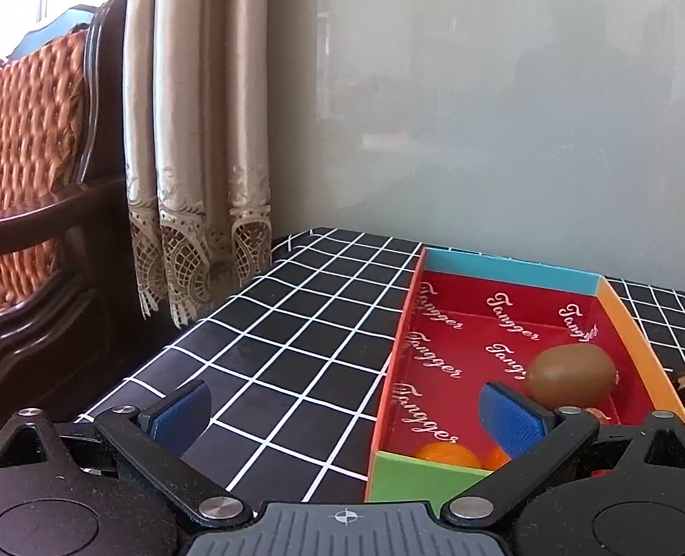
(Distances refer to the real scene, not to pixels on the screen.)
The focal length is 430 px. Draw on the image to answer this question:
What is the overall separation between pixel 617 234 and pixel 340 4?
1.610ft

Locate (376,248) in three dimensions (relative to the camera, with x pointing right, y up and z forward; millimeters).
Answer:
(41, 36, 520)

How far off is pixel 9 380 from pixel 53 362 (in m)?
0.085

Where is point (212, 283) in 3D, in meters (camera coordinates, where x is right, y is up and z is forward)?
(-0.191, -0.008, 0.608)

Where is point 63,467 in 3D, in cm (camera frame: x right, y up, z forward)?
(-5.3, -3.6, 6.2)

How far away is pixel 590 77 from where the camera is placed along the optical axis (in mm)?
426

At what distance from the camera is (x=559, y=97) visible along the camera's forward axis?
453 millimetres

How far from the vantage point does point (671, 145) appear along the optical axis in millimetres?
409

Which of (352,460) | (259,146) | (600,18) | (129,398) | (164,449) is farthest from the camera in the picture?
(259,146)

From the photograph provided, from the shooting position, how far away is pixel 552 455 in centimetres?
7.3

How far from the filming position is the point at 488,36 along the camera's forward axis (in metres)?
0.458

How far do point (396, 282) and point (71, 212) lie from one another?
1.487 feet

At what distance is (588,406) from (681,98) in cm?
44.3

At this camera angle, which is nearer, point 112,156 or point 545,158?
point 545,158

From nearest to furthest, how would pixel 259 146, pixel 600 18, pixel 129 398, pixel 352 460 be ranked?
1. pixel 352 460
2. pixel 129 398
3. pixel 600 18
4. pixel 259 146

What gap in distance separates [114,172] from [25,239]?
0.207m

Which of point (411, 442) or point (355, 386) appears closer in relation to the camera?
point (411, 442)

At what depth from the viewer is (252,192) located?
1.918 feet

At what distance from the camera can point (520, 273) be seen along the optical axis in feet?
1.148

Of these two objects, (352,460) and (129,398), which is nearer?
(352,460)

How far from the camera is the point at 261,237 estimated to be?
61.5 cm

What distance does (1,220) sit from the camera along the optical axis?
1.331 ft

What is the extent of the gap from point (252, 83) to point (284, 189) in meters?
0.177
